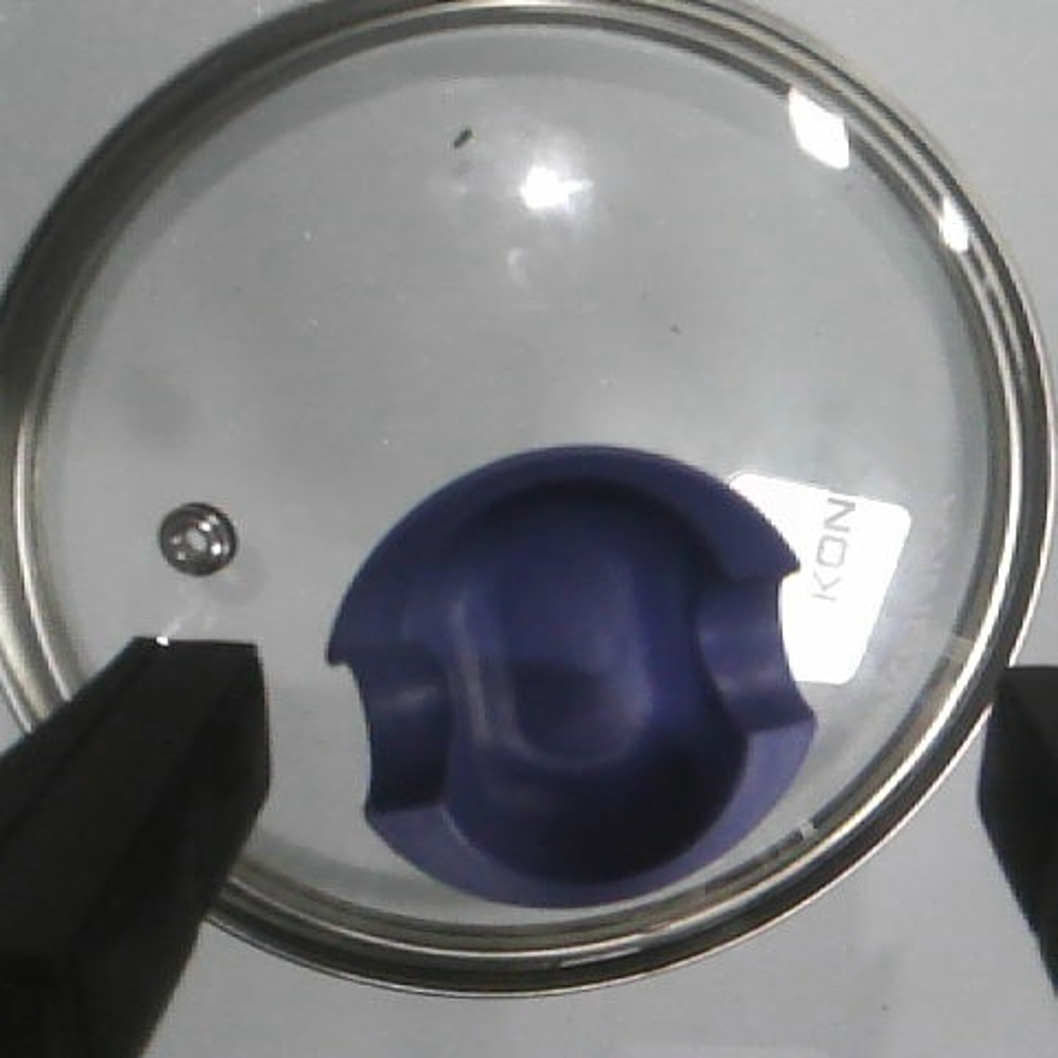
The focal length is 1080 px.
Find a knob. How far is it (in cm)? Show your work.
Pixel: (571, 673)
Edges: (526, 452), (628, 899)
Size in pixels = √((628 − 526)² + (899 − 452)²) = 458 px
True size ≈ 5.8 cm
Distance = focal length × true size / size in pixels = 1080 × 5.8 / 458 = 13.7 cm
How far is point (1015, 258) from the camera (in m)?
0.187
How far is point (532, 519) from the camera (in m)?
0.128
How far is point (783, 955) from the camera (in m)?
0.219
